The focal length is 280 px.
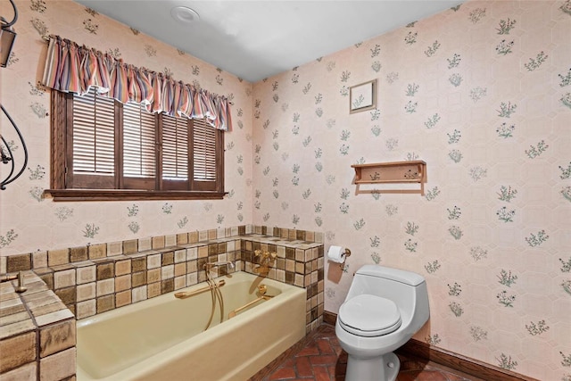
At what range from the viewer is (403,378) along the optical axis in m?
1.82

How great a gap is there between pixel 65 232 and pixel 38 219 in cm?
16

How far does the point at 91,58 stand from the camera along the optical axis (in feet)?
6.16

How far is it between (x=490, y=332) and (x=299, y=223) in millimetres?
1609

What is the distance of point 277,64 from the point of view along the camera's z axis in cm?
268

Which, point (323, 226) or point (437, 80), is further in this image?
point (323, 226)

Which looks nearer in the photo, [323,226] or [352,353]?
[352,353]

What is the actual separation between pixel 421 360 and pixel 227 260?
5.74ft

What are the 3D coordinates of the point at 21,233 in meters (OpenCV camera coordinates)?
(-1.57, 0.26, 1.65)

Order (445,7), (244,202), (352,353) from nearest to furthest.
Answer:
(352,353), (445,7), (244,202)

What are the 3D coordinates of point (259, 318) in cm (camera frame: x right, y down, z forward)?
(-18, 87, 188)

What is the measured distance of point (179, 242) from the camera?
240 cm

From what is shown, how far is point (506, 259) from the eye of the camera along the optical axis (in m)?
1.71

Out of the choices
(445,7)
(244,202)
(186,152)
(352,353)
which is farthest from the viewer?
(244,202)

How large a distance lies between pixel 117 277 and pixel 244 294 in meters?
1.07

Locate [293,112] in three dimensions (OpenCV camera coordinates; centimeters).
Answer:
(8, -77, 274)

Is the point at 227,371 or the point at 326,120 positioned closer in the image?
the point at 227,371

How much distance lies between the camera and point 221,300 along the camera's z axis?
2.40 m

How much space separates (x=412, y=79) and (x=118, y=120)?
86.5 inches

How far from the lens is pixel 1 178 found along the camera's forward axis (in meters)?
1.60

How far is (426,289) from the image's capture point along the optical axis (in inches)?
78.3

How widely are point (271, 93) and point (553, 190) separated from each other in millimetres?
2386

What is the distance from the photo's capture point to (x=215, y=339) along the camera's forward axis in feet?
5.22
